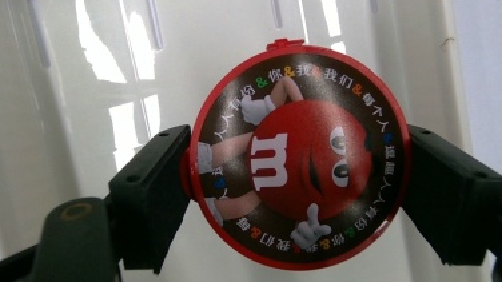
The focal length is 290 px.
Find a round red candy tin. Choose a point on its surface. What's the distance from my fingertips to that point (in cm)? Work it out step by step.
Where the fingertips would meet: pixel (289, 138), depth ≈ 11.2 cm
Round red candy tin: pixel (298, 155), depth ≈ 7.7 cm
Ahead = object depth − fingertip depth = 7.7 − 11.2 = -3.5 cm
Right of the fingertips ≈ 0.0 cm
Down from the fingertips ≈ 0.3 cm
Straight-line distance = √(ahead² + right² + down²) = √((-3.5)² + 0.0² + 0.3²) = 3.5 cm
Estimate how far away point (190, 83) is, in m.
0.157
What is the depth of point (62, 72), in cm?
14.9
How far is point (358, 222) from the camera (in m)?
0.079
